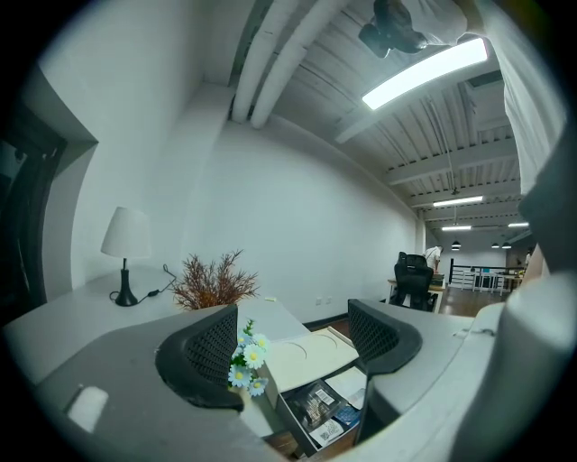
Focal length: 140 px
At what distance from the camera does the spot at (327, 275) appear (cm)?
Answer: 165.8 cm.
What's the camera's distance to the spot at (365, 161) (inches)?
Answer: 78.6 in.
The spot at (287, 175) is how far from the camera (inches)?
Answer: 56.0 in.
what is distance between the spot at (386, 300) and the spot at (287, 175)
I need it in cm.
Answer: 320.0 cm.
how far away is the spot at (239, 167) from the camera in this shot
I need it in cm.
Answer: 120.0 cm.
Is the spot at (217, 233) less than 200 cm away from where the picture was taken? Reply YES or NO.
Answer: YES.
